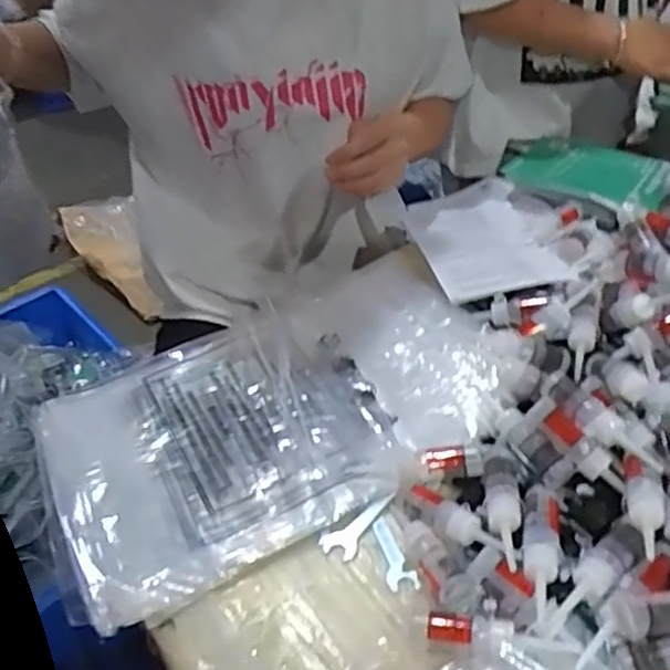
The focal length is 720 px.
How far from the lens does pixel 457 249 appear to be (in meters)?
0.820

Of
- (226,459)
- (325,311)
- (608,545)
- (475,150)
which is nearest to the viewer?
(608,545)

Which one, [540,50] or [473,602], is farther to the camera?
[540,50]

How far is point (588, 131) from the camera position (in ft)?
3.519

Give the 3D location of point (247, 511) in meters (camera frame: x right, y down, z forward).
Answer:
(-0.072, 0.145, 0.590)

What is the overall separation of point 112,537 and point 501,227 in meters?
0.562

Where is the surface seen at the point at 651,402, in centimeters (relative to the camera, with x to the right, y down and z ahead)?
(25.6, 5.5, 57.9)

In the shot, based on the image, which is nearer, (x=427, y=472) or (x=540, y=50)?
(x=427, y=472)

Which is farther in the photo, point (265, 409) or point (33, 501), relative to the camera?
point (33, 501)

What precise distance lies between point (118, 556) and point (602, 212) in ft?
2.126

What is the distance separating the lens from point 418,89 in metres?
0.889

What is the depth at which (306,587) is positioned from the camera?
1.812ft

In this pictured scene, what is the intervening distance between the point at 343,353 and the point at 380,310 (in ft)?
0.217

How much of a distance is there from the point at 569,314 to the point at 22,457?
0.762 meters

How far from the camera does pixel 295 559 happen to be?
568 mm

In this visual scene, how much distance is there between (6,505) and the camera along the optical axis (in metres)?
0.980

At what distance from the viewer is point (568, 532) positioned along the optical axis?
0.540m

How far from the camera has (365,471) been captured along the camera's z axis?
0.603 meters

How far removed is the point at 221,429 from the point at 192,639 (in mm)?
190

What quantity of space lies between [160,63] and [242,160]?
14.3 cm

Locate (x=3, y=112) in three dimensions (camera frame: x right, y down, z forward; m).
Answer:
(-0.348, -0.234, 0.753)

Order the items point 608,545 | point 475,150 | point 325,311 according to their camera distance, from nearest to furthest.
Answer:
point 608,545, point 325,311, point 475,150

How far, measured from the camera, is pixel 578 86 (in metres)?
0.987
